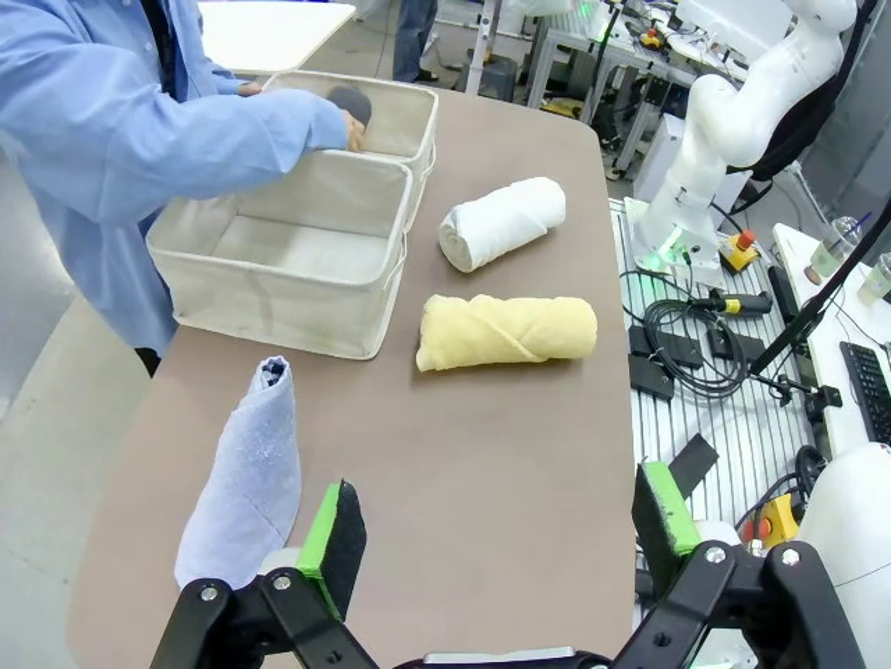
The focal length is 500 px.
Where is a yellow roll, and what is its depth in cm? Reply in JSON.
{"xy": [483, 331], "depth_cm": 57.3}
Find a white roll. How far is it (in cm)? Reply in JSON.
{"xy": [490, 226], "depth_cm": 68.1}
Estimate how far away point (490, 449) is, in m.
0.56
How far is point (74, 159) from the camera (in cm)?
38.5
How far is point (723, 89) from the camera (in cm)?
76.8
